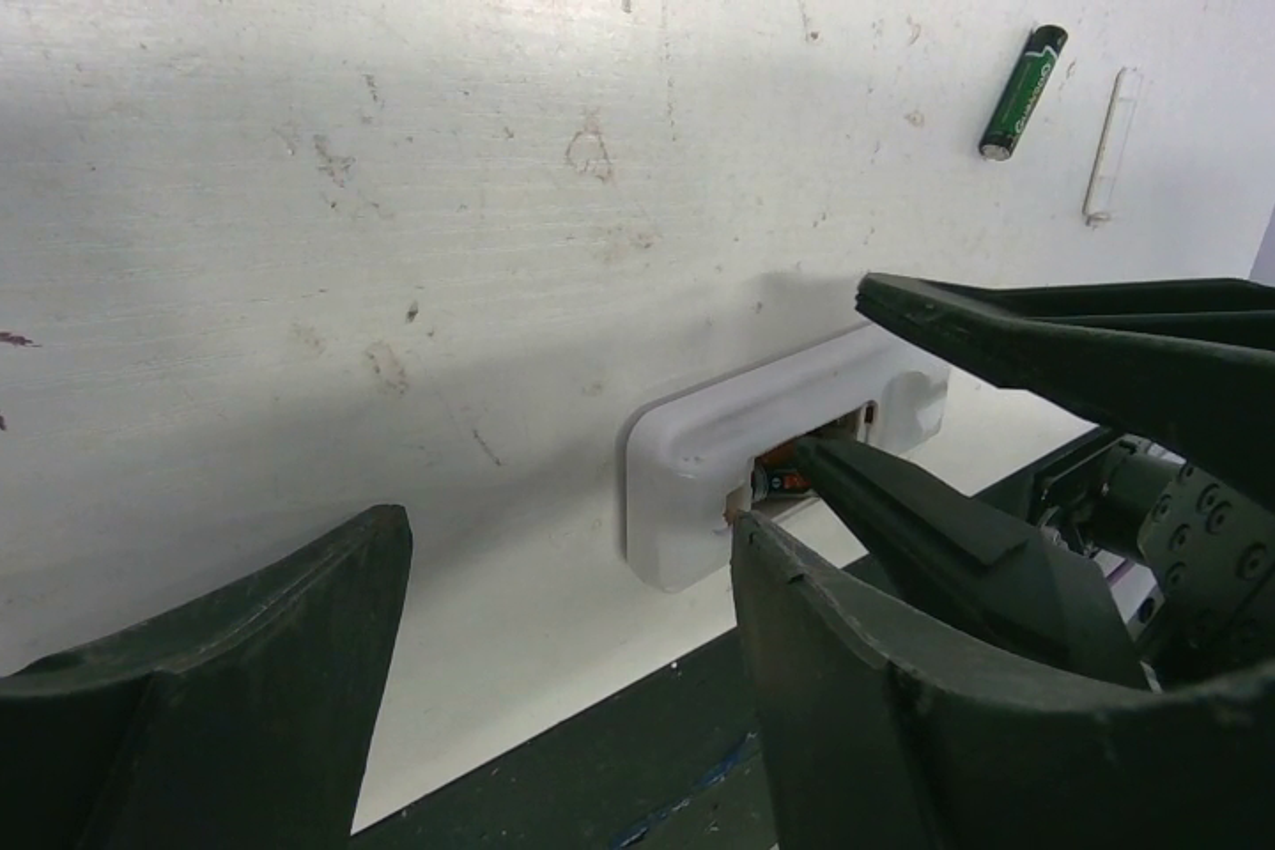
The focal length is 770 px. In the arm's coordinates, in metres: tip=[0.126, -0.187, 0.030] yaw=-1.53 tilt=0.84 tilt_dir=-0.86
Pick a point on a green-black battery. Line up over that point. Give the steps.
Green-black battery: pixel (1049, 36)
Going straight down, the gripper lands at: (499, 479)
Offset right in the picture ~ 0.209 m
Offset up in the picture ~ 0.096 m
Picture right, in the arm's axes = (cos(yaw), sin(yaw)) = (cos(-1.53), sin(-1.53)) = (0.041, -0.999)
Picture up, in the arm's axes = (-sin(yaw), cos(yaw)) = (0.999, 0.041)
Move = offset right * picture right + offset up * picture up = 0.209 * (0.041, -0.999) + 0.096 * (0.999, 0.041) = (0.104, -0.205) m
Goal = tip + move = (0.126, -0.187) + (0.104, -0.205) = (0.230, -0.392) m
Distance to move = sqrt(0.104**2 + (-0.205)**2) = 0.230 m
Lined up before moving (within 0.02 m)? 0.230 >= 0.02, so no
